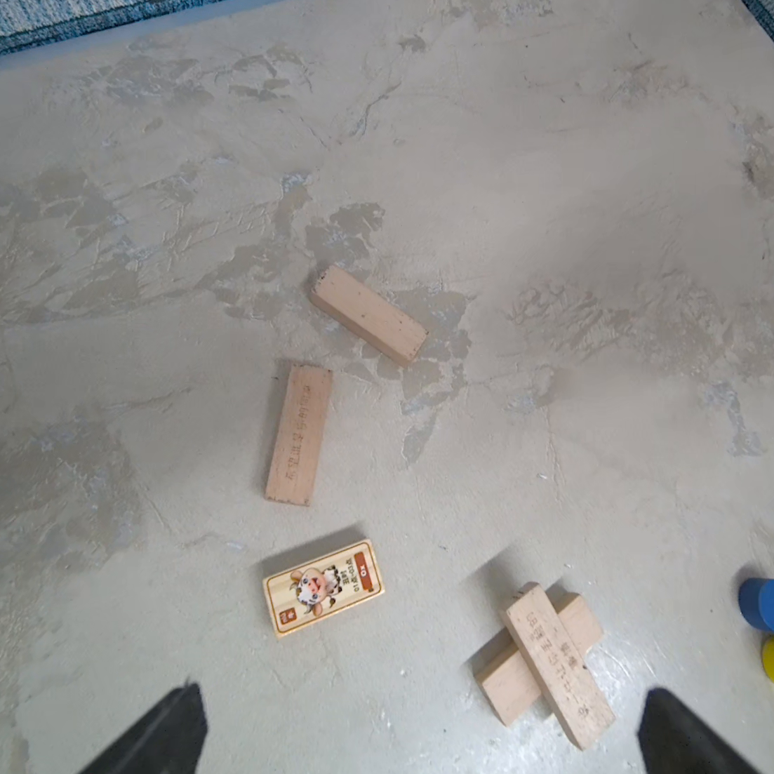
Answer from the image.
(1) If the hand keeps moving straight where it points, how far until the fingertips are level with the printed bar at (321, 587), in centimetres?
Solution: 12.1 cm.
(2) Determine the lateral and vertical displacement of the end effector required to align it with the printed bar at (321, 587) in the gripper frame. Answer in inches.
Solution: Move 2.0 in left and 4.3 in down.
